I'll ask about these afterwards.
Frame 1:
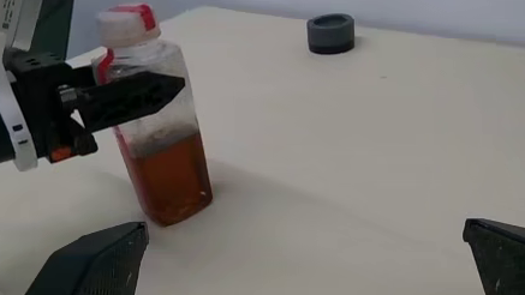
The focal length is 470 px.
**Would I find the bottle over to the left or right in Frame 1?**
left

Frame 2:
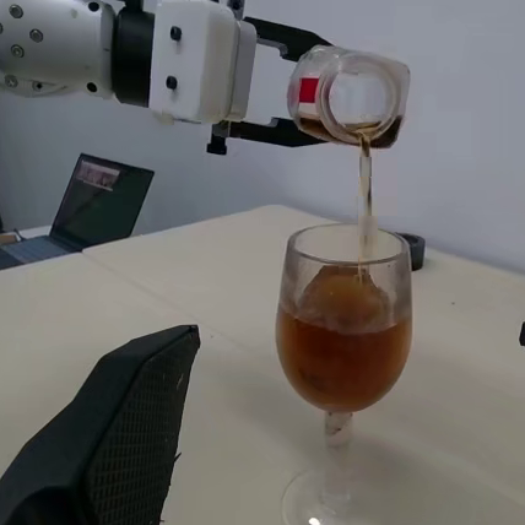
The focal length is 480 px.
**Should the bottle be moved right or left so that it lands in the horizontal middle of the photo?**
left

